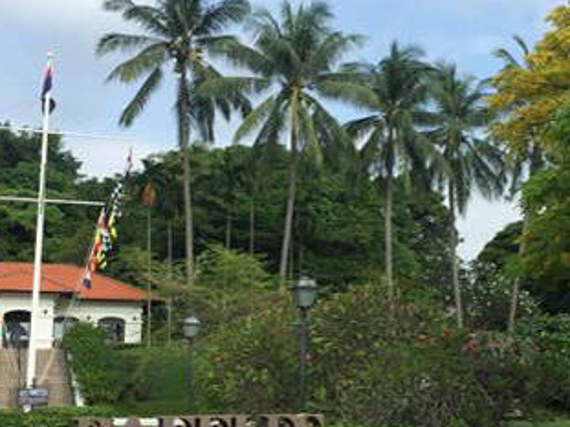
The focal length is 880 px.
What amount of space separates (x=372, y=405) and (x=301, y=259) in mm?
35164

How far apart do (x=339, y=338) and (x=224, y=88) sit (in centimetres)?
1980

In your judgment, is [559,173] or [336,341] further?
[336,341]

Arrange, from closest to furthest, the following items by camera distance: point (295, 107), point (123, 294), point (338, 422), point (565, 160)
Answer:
point (565, 160) → point (338, 422) → point (295, 107) → point (123, 294)

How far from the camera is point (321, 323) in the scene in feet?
66.8

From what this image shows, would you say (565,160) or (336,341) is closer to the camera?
(565,160)

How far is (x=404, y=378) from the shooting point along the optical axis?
49.4 feet

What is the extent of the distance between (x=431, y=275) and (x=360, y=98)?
41.0 ft

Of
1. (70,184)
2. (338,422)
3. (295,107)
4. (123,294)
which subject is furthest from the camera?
(70,184)

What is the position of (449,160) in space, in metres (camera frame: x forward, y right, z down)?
(43.47, 8.22, -2.66)

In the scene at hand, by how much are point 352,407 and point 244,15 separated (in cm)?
2687

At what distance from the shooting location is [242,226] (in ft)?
177

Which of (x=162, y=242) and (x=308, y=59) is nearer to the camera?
(x=308, y=59)

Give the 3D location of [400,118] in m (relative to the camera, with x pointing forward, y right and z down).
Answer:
(40.68, 5.35, -4.41)

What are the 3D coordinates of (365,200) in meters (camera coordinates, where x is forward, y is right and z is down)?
(52.74, 4.85, -0.77)

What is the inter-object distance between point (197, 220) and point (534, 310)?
20777 mm

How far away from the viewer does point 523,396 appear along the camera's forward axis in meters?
14.1

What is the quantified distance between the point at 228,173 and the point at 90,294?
1255 centimetres

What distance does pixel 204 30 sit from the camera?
39883mm

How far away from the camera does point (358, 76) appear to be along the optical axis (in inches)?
1577

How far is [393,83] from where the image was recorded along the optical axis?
41.6 m

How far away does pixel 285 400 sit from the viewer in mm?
19085

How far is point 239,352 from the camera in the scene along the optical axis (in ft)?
65.9
